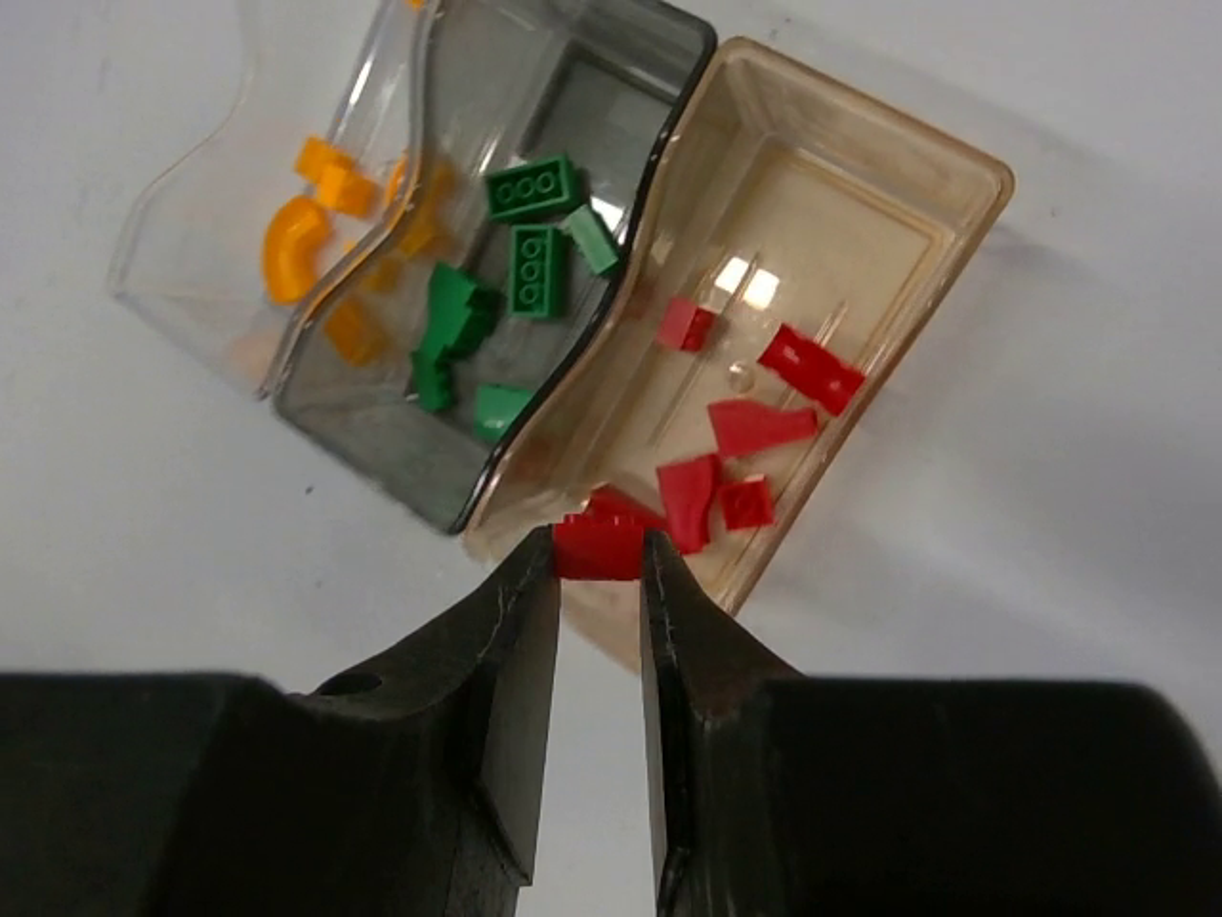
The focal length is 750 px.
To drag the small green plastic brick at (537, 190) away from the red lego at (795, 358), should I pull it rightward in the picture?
no
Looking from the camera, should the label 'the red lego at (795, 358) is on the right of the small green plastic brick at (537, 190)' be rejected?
no
